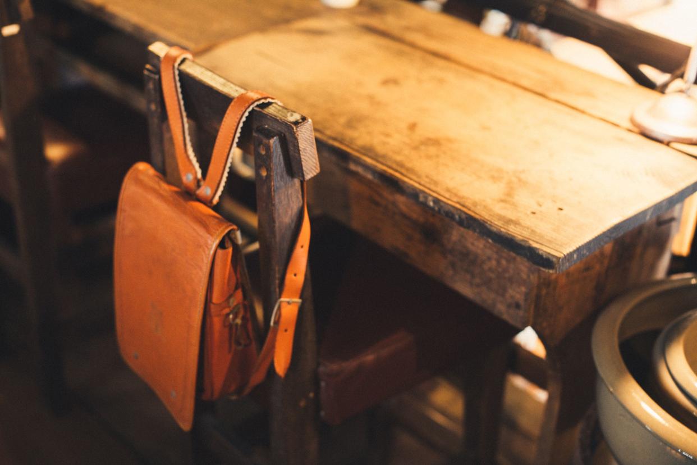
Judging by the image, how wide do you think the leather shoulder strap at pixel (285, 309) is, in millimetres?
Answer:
Around 24 mm, I'd say.
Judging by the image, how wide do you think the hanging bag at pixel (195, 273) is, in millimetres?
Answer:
Around 237 mm, I'd say.
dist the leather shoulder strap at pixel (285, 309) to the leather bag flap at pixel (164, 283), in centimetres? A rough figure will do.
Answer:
Approximately 17 cm.
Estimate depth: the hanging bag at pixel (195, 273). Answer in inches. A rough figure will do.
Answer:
56 in or so.
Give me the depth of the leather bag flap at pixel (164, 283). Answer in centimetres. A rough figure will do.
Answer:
Approximately 148 cm.
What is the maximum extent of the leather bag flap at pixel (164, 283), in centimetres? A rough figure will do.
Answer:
33 cm or so.
